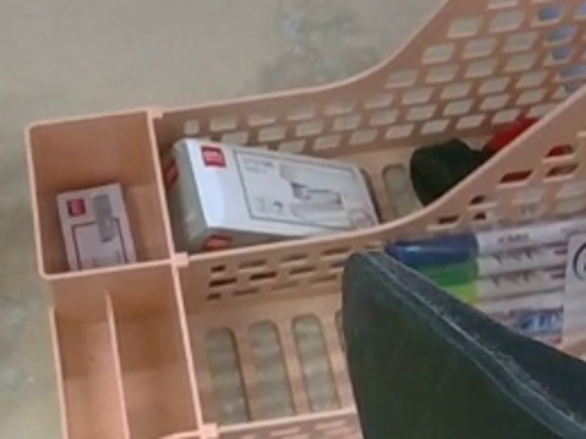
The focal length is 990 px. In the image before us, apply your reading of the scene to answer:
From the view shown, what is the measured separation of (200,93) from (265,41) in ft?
0.182

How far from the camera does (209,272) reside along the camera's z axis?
0.482 m

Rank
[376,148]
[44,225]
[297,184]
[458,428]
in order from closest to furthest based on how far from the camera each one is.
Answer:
[458,428] < [44,225] < [297,184] < [376,148]

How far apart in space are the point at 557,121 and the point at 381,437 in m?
0.285

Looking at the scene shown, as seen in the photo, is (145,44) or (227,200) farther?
(145,44)

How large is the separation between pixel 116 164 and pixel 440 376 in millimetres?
427

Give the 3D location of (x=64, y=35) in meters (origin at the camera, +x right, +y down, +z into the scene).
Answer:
(-0.144, -0.116, 0.602)

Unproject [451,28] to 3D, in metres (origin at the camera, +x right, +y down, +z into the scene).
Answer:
(0.072, -0.091, 0.488)

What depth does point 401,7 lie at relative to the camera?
0.641 meters

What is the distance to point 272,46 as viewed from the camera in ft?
2.027

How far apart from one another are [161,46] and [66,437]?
257 millimetres

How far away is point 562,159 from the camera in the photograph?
44.0 cm

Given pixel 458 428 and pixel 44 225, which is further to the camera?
pixel 44 225

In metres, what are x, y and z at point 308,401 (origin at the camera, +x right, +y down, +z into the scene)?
(0.006, 0.094, 0.527)

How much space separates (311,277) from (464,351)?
0.416 m

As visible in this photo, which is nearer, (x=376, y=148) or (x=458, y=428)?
(x=458, y=428)

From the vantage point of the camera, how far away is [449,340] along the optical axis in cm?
11.4

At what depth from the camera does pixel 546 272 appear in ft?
1.643

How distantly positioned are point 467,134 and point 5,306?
0.276 meters

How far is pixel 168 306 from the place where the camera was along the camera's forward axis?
1.583 feet

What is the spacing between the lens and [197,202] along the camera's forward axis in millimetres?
477

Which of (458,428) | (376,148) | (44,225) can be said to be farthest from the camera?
(376,148)

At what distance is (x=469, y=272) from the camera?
49.2 cm
